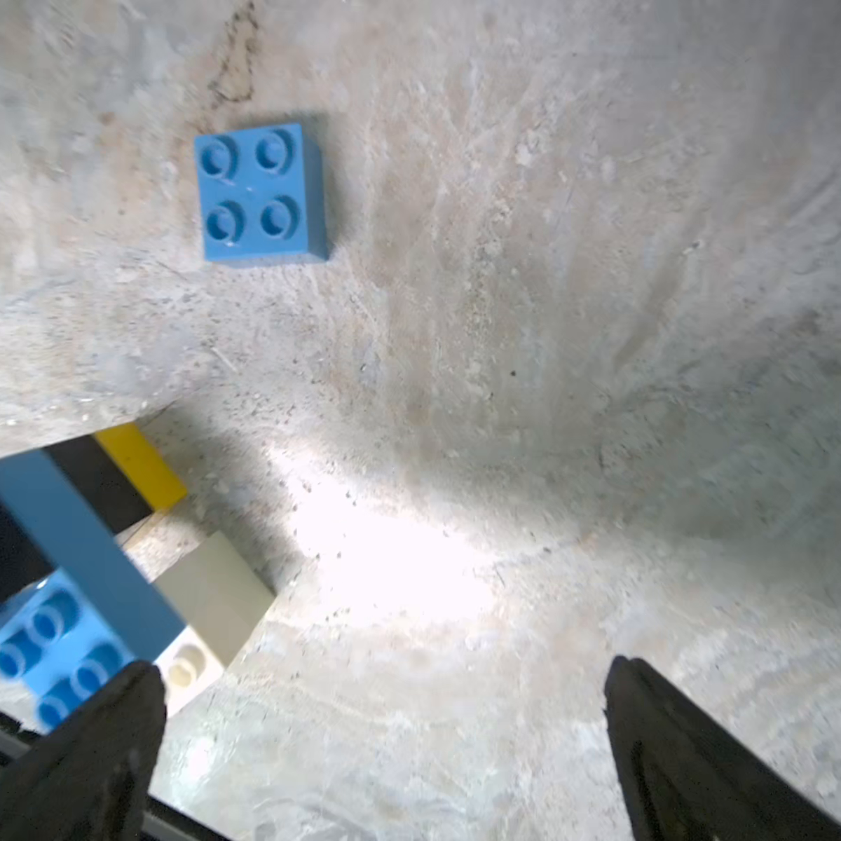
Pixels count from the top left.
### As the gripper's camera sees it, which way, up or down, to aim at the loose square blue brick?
up

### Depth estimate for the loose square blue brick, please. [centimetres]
about 13.1 cm

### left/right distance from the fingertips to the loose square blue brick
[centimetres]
3.3 cm left

